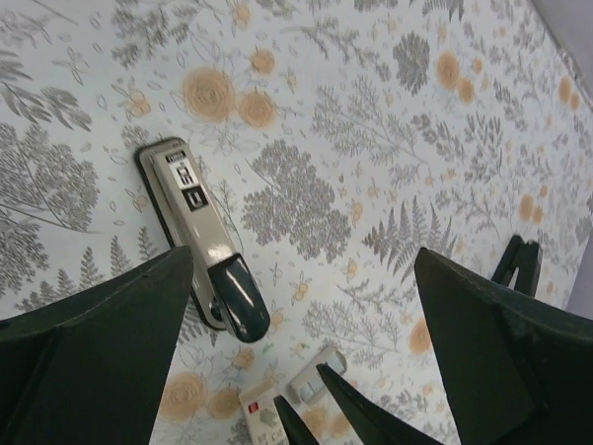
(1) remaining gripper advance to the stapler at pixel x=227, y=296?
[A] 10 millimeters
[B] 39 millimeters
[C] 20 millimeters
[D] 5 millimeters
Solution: B
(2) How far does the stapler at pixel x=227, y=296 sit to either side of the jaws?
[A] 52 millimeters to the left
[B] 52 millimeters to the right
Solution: A
